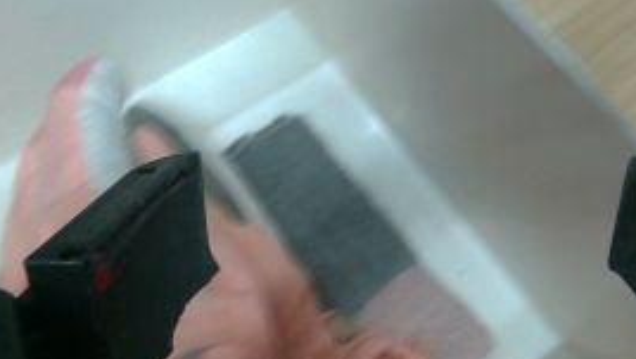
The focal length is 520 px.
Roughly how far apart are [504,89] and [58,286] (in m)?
0.159

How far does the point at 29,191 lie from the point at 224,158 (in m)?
0.105

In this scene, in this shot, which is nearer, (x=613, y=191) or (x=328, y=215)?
(x=613, y=191)

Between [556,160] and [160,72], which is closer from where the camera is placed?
[556,160]

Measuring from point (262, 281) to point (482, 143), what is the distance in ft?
0.361

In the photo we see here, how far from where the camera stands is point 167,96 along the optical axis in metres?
0.298

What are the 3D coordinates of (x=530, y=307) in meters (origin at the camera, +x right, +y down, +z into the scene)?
(0.107, 0.065, 0.252)

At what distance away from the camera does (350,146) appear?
286 millimetres

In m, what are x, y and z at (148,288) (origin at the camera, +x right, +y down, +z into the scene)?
(-0.025, 0.016, 0.080)

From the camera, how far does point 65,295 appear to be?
67 millimetres

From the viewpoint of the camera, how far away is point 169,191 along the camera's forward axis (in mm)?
88

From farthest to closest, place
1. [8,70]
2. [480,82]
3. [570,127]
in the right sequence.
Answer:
[8,70], [480,82], [570,127]

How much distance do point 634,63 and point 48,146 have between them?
1.049 ft

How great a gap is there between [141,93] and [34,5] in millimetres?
82

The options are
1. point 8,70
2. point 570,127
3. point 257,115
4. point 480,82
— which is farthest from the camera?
point 257,115

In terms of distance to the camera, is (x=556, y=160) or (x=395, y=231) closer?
(x=556, y=160)

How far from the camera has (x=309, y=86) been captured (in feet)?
0.987

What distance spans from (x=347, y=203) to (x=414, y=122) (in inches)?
2.09

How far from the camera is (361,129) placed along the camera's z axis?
29.1cm

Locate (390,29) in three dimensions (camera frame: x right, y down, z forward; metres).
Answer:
(0.033, -0.068, 0.230)

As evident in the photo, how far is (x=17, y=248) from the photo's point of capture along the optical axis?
0.616 feet

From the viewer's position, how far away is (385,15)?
0.225 meters

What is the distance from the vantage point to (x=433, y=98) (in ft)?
0.758
